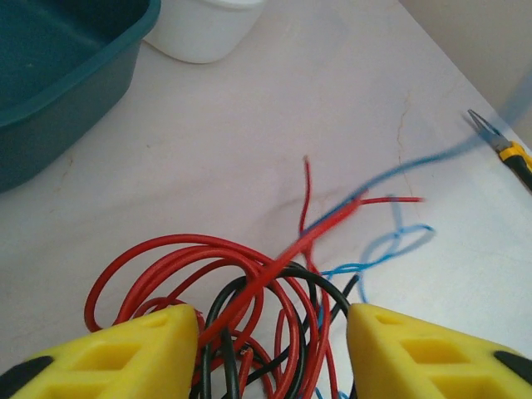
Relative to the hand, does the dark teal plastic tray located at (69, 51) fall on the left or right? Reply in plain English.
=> Relative to the gripper, the dark teal plastic tray located at (69, 51) is on the left.
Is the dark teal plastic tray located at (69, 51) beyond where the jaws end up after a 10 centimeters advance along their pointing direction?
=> yes
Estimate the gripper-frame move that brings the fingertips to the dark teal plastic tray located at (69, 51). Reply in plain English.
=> In the end effector's own frame, reaching the dark teal plastic tray located at (69, 51) takes a move of 12.8 centimeters to the left, 6.7 centimeters up and 15.5 centimeters forward.
